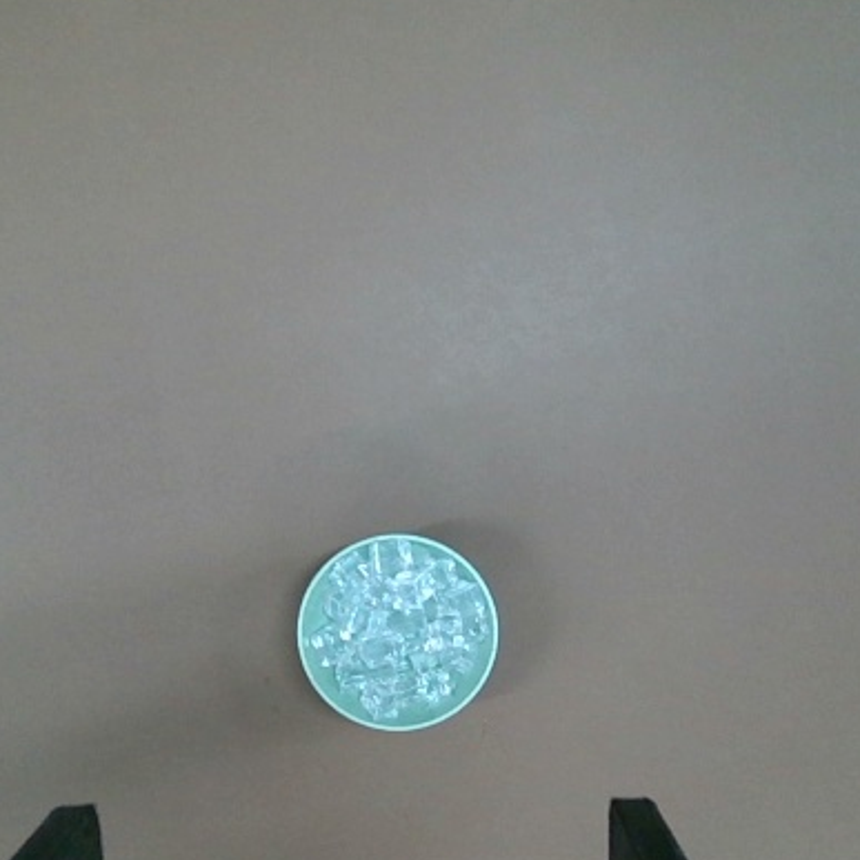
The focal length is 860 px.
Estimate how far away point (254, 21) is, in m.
0.585
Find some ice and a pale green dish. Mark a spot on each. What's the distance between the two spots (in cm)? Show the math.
Ice: at (401, 630), depth: about 58.8 cm
Pale green dish: at (318, 676), depth: about 58.2 cm
Difference in the image plane: about 6.3 cm
Depth difference = 58.8 - 58.2 = 0.6 cm
Straight-line distance = sqrt(difference in the image plane^2 + depth difference^2) = sqrt(6.3^2 + 0.6^2) = 6.3 cm
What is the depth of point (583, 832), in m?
0.644
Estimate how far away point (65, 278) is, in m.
0.603
